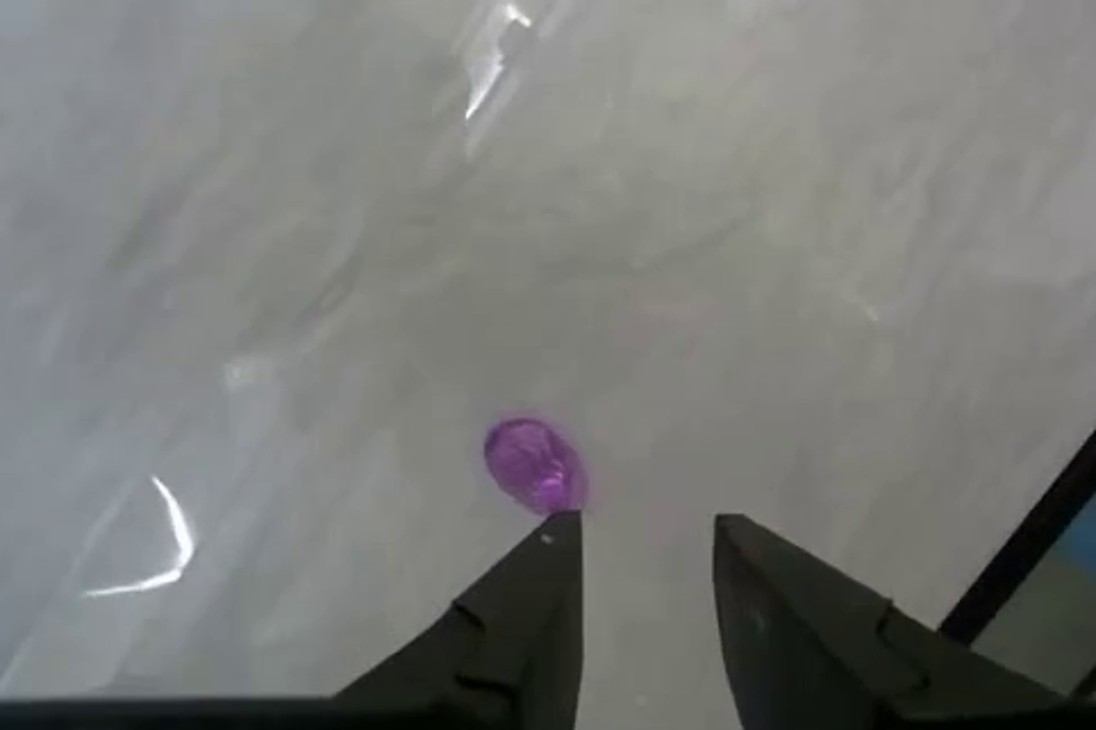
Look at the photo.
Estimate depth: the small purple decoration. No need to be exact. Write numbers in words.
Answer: fourteen centimetres
